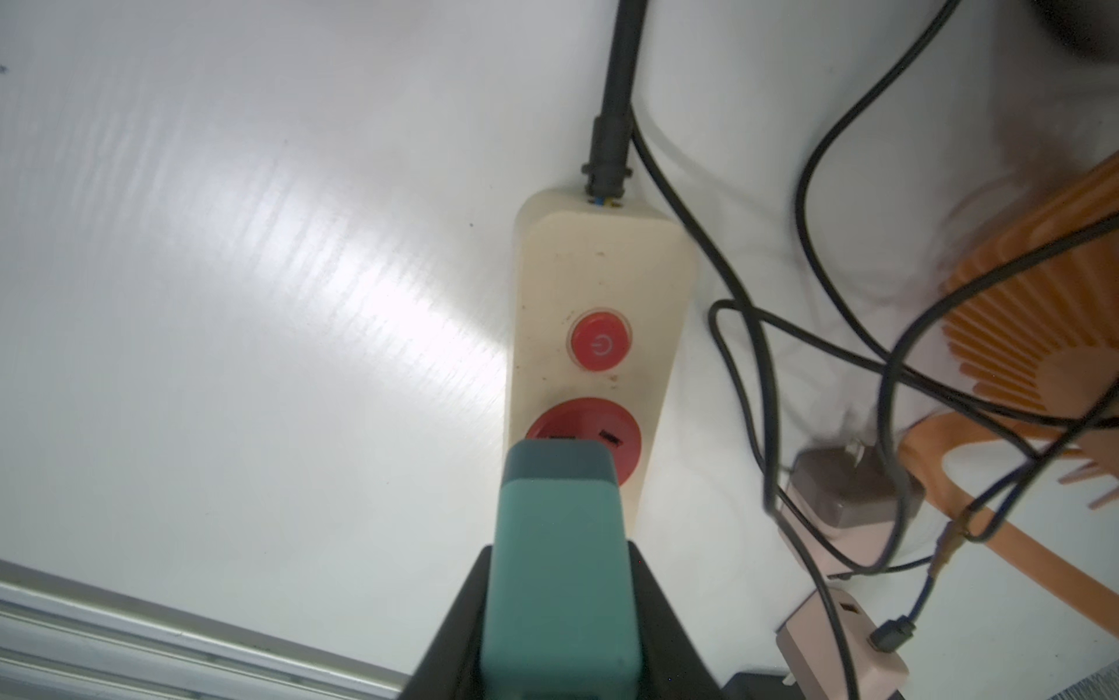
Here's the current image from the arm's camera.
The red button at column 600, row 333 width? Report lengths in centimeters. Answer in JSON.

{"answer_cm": 1.5}

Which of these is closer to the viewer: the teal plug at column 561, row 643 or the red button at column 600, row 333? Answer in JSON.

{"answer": "teal plug"}

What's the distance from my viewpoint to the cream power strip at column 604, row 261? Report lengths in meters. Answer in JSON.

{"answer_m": 0.087}

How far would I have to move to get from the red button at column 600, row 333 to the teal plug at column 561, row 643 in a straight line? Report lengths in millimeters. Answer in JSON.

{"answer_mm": 57}

